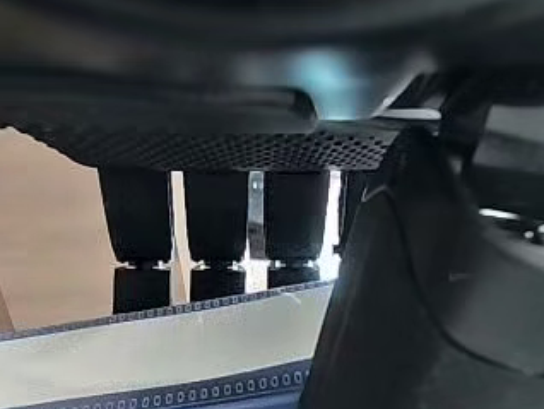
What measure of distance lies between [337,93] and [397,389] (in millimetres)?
36

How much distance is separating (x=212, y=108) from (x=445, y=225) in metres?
0.030

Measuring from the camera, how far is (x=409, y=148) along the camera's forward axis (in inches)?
2.57

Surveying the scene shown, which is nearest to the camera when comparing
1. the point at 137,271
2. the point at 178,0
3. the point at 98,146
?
the point at 178,0

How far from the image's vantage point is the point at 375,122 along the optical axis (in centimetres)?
8.6

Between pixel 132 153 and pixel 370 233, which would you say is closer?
pixel 370 233

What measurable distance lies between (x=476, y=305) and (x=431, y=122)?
32 mm

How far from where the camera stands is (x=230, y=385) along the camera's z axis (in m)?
0.093

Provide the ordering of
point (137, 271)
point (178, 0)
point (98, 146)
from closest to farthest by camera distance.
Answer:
point (178, 0)
point (98, 146)
point (137, 271)

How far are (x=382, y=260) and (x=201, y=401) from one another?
0.163 feet

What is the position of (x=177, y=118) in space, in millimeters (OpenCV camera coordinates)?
(-12, -11, 69)

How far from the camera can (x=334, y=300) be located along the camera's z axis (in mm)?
71

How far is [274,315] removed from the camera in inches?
4.15

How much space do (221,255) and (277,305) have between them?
0.041 meters

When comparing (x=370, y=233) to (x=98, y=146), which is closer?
(x=370, y=233)

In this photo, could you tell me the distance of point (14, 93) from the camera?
6.3cm

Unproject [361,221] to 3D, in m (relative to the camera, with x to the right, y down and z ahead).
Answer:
(0.012, 0.002, 0.067)

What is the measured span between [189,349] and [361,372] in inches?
1.96

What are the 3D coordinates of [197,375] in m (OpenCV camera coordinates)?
(-0.014, 0.033, 0.097)

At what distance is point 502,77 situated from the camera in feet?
0.183

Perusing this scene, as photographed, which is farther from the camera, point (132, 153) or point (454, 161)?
point (132, 153)

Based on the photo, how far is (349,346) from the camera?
2.59 inches

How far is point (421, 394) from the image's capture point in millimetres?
57
